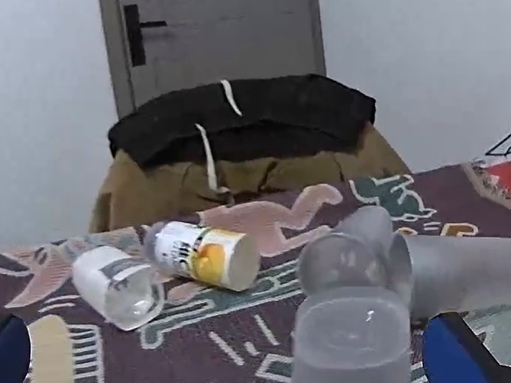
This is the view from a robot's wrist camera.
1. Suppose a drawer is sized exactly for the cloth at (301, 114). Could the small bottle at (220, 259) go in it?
yes
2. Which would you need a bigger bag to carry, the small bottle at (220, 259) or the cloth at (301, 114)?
the cloth
